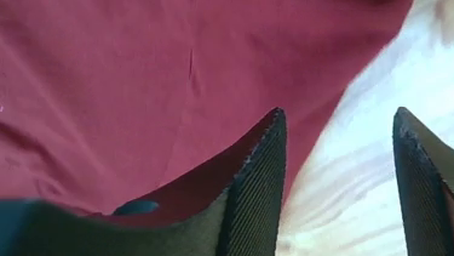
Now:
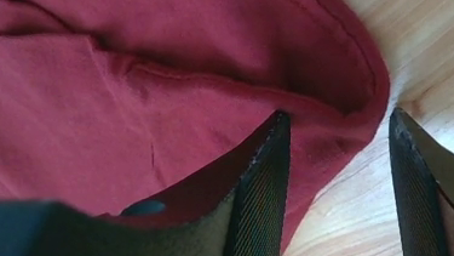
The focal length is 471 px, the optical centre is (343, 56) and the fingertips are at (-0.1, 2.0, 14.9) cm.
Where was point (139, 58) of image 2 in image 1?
out of view
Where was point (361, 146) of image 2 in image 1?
[388, 39]
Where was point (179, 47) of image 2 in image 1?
out of view
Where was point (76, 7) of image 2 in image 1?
out of view
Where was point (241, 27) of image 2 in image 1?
out of view
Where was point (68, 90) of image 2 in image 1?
out of view
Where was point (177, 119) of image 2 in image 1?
[217, 24]
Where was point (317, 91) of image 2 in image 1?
out of view
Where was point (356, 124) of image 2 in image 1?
[386, 18]
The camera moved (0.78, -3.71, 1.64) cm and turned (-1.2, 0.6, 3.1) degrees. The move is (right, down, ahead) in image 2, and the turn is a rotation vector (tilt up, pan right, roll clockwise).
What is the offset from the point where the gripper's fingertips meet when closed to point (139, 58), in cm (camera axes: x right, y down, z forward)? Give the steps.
In image 1: out of view, so can't triangulate
Depth by eye ≈ 16.3 cm
Right of the camera = (x - centre x) · depth / focal length = (139 - 343) · 16.3 / 471 = -7.1 cm
Down from the camera = (y - centre y) · depth / focal length = (58 - 56) · 16.3 / 471 = 0.1 cm
From the fingertips = (right, down, depth) - fingertips = (-7.1, 0.1, 16.3) - (-0.1, 2.0, 14.9) = (-7.0, -1.9, 1.4) cm
Between the fingers? no
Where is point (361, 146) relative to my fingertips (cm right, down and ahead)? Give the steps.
In image 1: (388, 39)
Lens distortion: small
Corrected for the turn = (388, 39) rotated by (1.2, -0.6, -3.1) degrees = (382, 27)
Disparity in y = 27 - 146 = -119 px
Pixels from centre = 27 - 56 = -29 px
Depth = (focal length · move down - pixels from centre · move ahead) / disparity = (471 · (-3.71) - (-29) · 1.64) / (-119) = (-1747.41 - (-47.56)) / (-119) = -1699.85 / (-119) = 14.3 cm
Right of the camera = (x - centre x) · depth / focal length = (361 - 343) · 14.3 / 471 = 0.5 cm
Down from the camera = (y - centre y) · depth / focal length = (146 - 56) · 14.3 / 471 = 2.7 cm
From the fingertips = (right, down, depth) - fingertips = (0.5, 2.7, 14.3) - (-0.1, 2.0, 14.9) = (0.6, 0.7, -0.6) cm
Between the fingers? yes
